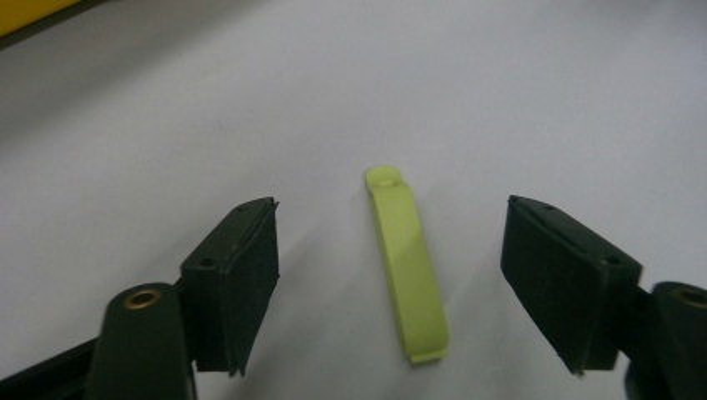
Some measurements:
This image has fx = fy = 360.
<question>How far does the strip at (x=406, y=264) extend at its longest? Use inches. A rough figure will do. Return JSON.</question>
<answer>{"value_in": 3}</answer>
